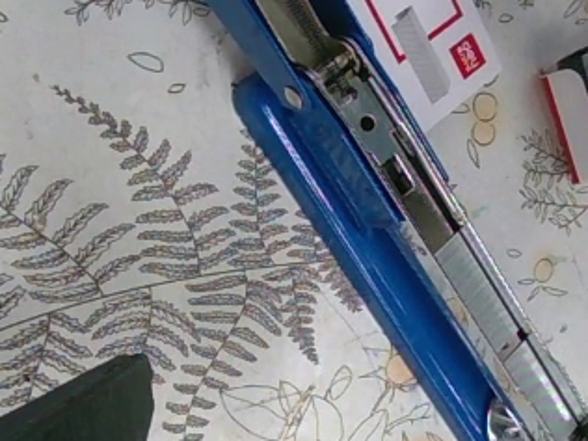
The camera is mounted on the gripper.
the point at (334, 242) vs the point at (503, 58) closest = point at (334, 242)
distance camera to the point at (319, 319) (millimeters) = 223
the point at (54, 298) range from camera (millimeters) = 193
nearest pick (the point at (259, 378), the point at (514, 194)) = point at (259, 378)
